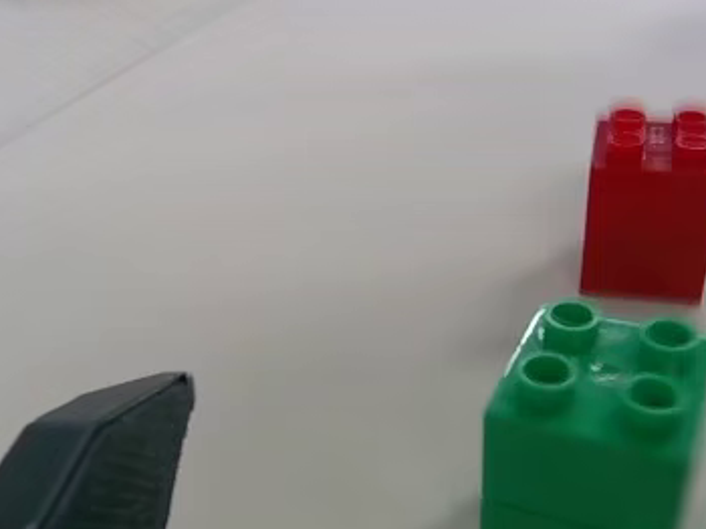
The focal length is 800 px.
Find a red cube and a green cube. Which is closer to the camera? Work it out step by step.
Red cube: pixel (654, 202), depth ≈ 19.8 cm
Green cube: pixel (596, 455), depth ≈ 12.0 cm
Comparison: 12.0 < 19.8
Answer: green cube
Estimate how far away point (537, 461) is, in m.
0.12
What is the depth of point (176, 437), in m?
0.10
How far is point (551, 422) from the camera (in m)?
0.12
